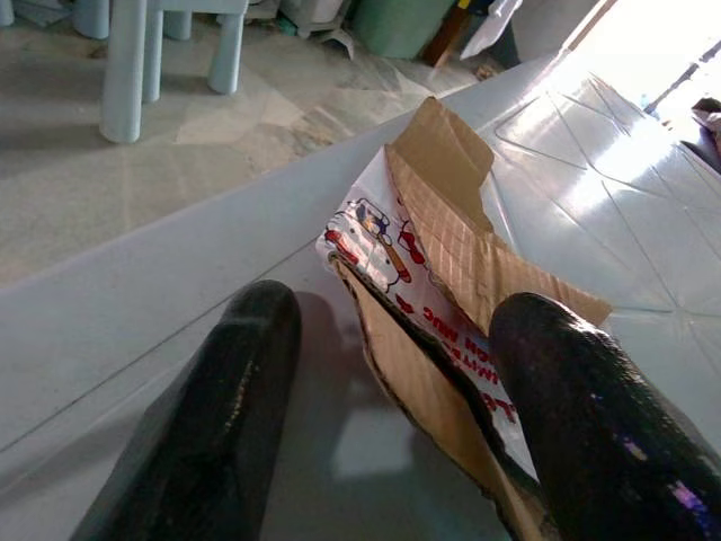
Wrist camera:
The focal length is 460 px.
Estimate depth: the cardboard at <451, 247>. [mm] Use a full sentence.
The estimated depth of the cardboard at <451, 247> from the camera is 140 mm.
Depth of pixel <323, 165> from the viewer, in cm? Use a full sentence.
The distance between the lens and pixel <323, 165> is 17.8 cm.
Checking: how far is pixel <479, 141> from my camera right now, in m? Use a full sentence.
Pixel <479, 141> sits 0.187 m from the camera.
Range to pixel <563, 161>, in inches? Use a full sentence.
Pixel <563, 161> is at a depth of 11.4 in.
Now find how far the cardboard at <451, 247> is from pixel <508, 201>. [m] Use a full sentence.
The real-world distance between pixel <508, 201> and the cardboard at <451, 247> is approximately 0.099 m.
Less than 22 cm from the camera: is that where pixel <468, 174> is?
Yes
